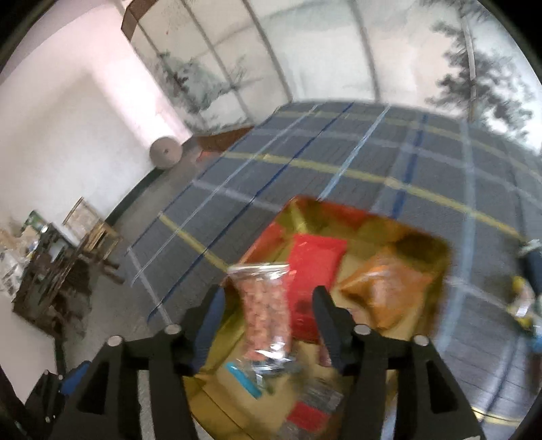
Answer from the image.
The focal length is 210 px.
Question: Depth to point <338, 209>, please. Measure in centimetres. Tell me briefly.
Answer: The estimated depth of point <338, 209> from the camera is 20.0 cm.

Question: Looking at this photo, what's the depth of point <232, 169>, in centimetres? Tell me briefly.
Answer: The range from the camera to point <232, 169> is 42.6 cm.

Question: Between point <232, 169> and point <351, 202>, what's the distance, in centimetres? Tell me briefly.
Answer: The estimated distance from point <351, 202> to point <232, 169> is 27.0 cm.

Question: Between point <338, 209> and point <100, 184>, what's the distance, in centimetres? Tell me briefly.
Answer: The segment joining point <338, 209> and point <100, 184> has a length of 301.9 cm.

Question: Point <100, 184> closer than 470 cm to the lens? Answer yes or no.
Answer: yes

